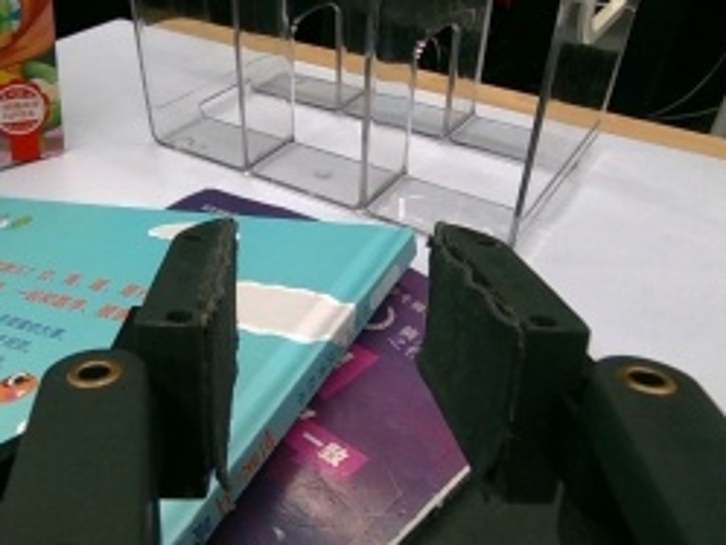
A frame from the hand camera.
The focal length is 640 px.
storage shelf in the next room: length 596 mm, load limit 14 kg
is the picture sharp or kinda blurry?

a bit soft and blurry

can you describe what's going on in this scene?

a dark two-fingered gripper is open above a teal book that overlaps a purple one on a white tabletop. behind them is a clear divided organizer, and part of a colorful printed item shows at the left edge.

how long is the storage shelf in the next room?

596 mm

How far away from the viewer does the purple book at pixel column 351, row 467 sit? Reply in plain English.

That's 16.4 cm.

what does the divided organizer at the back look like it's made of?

it looks like clear plastic, maybe acrylic.

